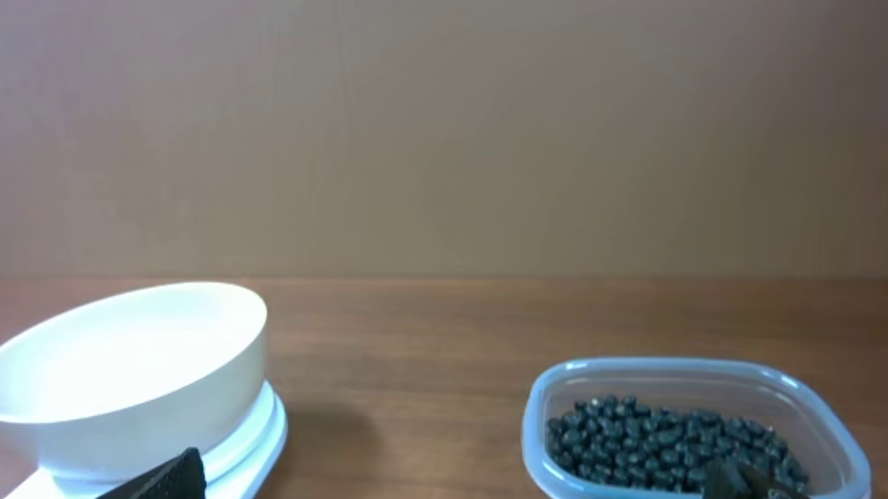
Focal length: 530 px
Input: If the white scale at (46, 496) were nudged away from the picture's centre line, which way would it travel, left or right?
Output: Left
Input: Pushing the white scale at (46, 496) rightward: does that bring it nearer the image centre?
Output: Yes
